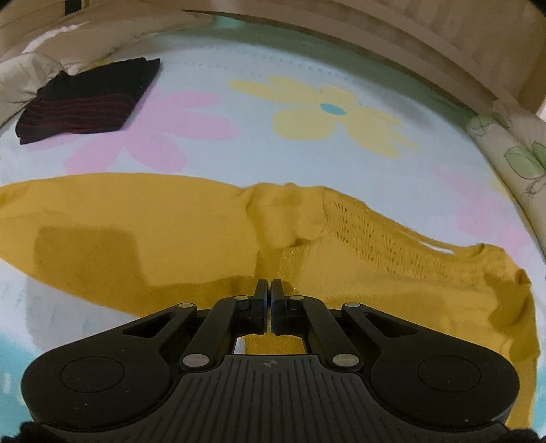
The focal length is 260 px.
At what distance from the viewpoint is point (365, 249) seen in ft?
0.71

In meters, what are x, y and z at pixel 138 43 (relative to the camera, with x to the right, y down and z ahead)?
(-0.336, -0.477, 0.452)

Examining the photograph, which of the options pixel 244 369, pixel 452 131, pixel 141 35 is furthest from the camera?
pixel 452 131

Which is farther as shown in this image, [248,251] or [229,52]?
[229,52]

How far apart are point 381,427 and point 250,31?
0.92 meters

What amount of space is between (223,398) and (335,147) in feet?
1.05

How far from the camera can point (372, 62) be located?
0.73 meters

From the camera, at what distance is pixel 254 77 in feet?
1.32

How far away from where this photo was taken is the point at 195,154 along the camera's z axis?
248 mm

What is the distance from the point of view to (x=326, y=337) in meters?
0.07

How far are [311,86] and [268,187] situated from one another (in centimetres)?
32.6

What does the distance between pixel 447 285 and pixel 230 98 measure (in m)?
0.36

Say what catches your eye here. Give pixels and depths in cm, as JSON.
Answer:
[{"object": "bed", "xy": [307, 143], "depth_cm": 30.5}, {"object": "dark folded garment", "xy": [85, 99], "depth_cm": 25.8}]

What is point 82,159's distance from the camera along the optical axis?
211mm

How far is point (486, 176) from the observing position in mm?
443

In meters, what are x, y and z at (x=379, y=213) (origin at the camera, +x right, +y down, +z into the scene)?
(0.113, -0.018, 0.253)

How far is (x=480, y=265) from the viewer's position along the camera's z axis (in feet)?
0.78

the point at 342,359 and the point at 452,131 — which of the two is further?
the point at 452,131
